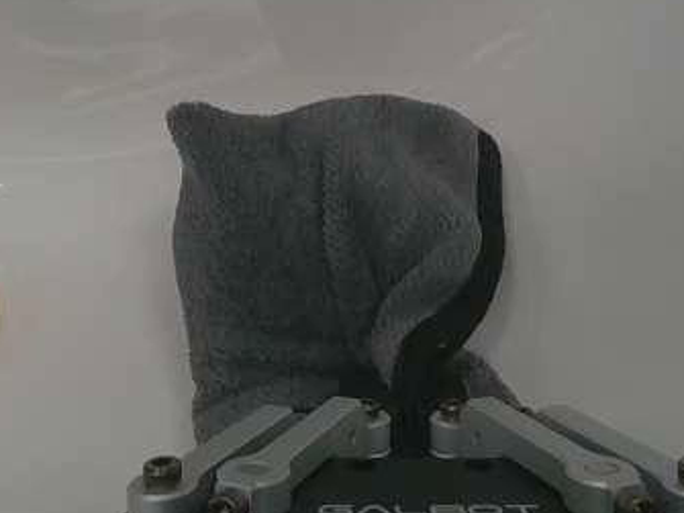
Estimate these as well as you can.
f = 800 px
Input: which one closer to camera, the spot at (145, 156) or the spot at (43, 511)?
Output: Comparing the spot at (145, 156) and the spot at (43, 511), the smaller distance from the camera belongs to the spot at (43, 511).
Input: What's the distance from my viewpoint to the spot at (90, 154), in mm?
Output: The camera sees the spot at (90, 154) at a depth of 308 mm.
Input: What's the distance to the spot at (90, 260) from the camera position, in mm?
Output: Relative to the camera, the spot at (90, 260) sits at a depth of 303 mm.
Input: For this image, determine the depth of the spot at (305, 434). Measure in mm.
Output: The range from the camera to the spot at (305, 434) is 148 mm.
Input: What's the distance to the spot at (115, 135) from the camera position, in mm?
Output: The picture puts the spot at (115, 135) at a depth of 305 mm.
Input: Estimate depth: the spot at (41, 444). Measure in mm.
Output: The range from the camera to the spot at (41, 444) is 275 mm.
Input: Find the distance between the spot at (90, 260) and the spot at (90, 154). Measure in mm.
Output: The straight-line distance between the spot at (90, 260) and the spot at (90, 154) is 41 mm.
